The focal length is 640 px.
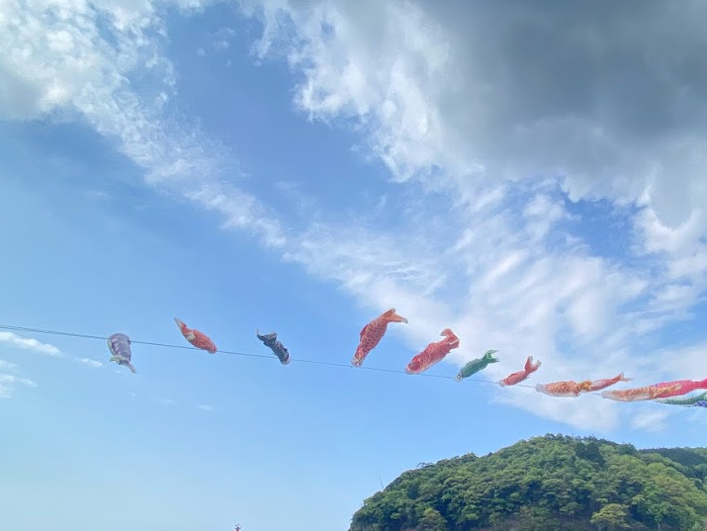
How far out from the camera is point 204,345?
37.3ft

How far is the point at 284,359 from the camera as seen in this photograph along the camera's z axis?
11.2m

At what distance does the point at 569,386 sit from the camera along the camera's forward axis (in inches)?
431

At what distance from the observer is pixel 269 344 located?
11329 millimetres

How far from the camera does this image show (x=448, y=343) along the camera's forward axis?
36.6 ft

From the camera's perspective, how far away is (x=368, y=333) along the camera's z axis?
37.3 ft
